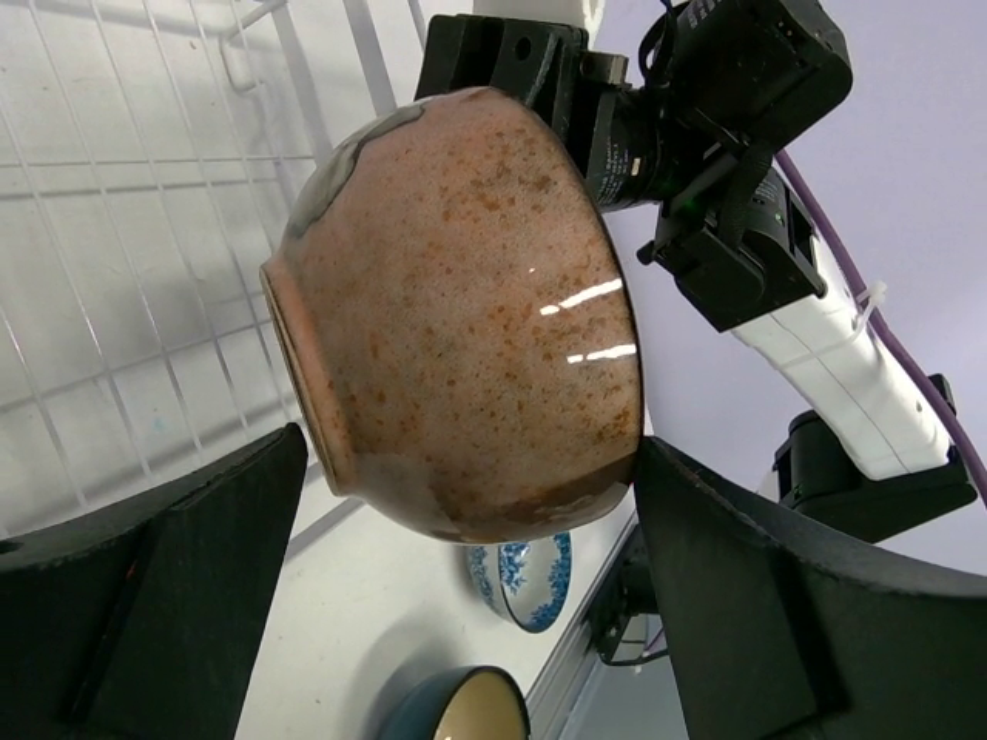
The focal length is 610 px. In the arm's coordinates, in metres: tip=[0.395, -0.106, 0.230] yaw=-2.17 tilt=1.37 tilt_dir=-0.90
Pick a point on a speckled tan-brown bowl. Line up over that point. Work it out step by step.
Speckled tan-brown bowl: pixel (443, 285)
Where the gripper would land: (467, 445)
Gap right in the image ≈ -0.035 m
Gap up in the image ≈ 0.022 m
Image right, in the arm's axes = (cos(yaw), sin(yaw)) = (cos(-2.17), sin(-2.17)) = (-0.564, -0.826)
Image up, in the arm's axes = (-sin(yaw), cos(yaw)) = (0.826, -0.564)
Move = gap right × image right + gap up × image up = -0.035 × (-0.564, -0.826) + 0.022 × (0.826, -0.564) = (0.038, 0.017) m
New position = tip + move = (0.395, -0.106) + (0.038, 0.017) = (0.433, -0.089) m
Length of the move = √(0.038² + 0.017²) = 0.042 m
Lined up to begin with (within 0.02 m)? 0.042 ≥ 0.02, so no
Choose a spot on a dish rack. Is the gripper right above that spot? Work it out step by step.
Dish rack: pixel (165, 130)
Where the gripper would land: (467, 445)
Gap right in the image ≈ -0.003 m
Gap up in the image ≈ 0.199 m
Image right, in the arm's axes = (cos(yaw), sin(yaw)) = (cos(-2.17), sin(-2.17)) = (-0.564, -0.826)
Image up, in the arm's axes = (-sin(yaw), cos(yaw)) = (0.826, -0.564)
Move = gap right × image right + gap up × image up = -0.003 × (-0.564, -0.826) + 0.199 × (0.826, -0.564) = (0.166, -0.110) m
New position = tip + move = (0.395, -0.106) + (0.166, -0.110) = (0.561, -0.216) m
Length of the move = √(0.166² + (-0.110)²) = 0.199 m
Lined up (within 0.02 m)? 0.199 ≥ 0.02, so no
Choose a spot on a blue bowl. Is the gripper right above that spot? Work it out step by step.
Blue bowl: pixel (474, 702)
Where the gripper would land: (467, 445)
Gap right in the image ≈ 0.263 m
Gap up in the image ≈ -0.112 m
Image right, in the arm's axes = (cos(yaw), sin(yaw)) = (cos(-2.17), sin(-2.17)) = (-0.564, -0.826)
Image up, in the arm's axes = (-sin(yaw), cos(yaw)) = (0.826, -0.564)
Move = gap right × image right + gap up × image up = 0.263 × (-0.564, -0.826) + (-0.112) × (0.826, -0.564) = (-0.241, -0.154) m
New position = tip + move = (0.395, -0.106) + (-0.241, -0.154) = (0.154, -0.260) m
Length of the move = √((-0.241)² + (-0.154)²) = 0.286 m
Lined up (within 0.02 m)? 0.286 ≥ 0.02, so no
